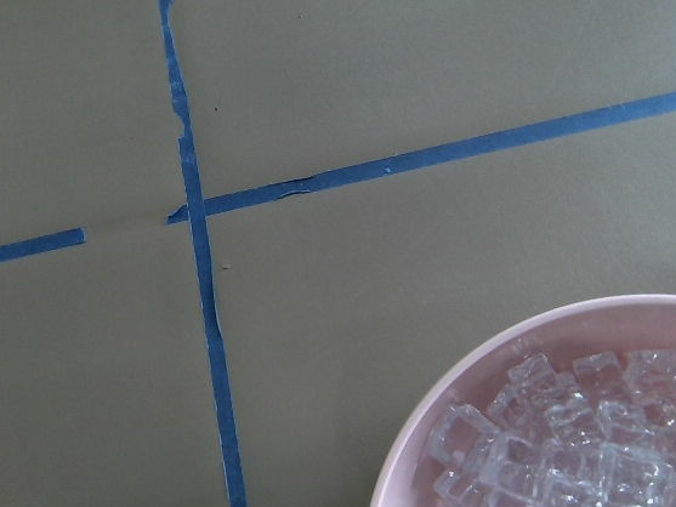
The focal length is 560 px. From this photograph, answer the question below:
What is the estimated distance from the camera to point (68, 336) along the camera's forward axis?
12.97 inches

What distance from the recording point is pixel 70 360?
0.327 m

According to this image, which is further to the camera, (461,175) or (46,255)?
(46,255)

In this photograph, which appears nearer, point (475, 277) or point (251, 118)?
point (475, 277)

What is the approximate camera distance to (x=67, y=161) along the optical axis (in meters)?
0.345

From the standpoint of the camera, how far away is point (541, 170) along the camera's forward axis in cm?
30.8

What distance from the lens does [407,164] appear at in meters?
0.318

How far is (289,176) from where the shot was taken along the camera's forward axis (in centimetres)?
32.5

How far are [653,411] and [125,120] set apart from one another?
1.058 feet

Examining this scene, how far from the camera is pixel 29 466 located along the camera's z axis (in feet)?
1.057

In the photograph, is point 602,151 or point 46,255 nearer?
point 602,151

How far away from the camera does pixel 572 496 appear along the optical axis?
0.241 metres

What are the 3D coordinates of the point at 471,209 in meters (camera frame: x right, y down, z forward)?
(0.073, -0.024, 0.310)

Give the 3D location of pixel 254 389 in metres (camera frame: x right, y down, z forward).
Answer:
(-0.047, 0.076, 0.311)

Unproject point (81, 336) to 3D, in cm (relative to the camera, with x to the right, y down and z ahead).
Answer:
(-15.2, 4.9, 32.8)

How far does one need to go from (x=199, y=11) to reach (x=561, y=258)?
0.259 m

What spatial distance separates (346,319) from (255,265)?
2.40 inches

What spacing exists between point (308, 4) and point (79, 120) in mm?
159

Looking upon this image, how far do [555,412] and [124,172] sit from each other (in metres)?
0.271

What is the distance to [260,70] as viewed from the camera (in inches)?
13.24

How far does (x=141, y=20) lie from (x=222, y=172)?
0.379ft
